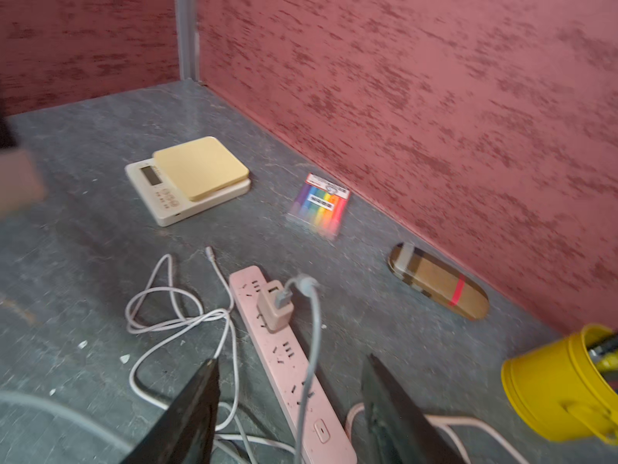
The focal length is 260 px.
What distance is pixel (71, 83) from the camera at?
20.5 inches.
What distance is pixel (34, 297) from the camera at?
10.9 inches.
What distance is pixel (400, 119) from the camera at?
18.8 inches.
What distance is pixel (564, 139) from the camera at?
14.9 inches.
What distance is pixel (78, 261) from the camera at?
12.4 inches.
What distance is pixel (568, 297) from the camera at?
18.5 inches.
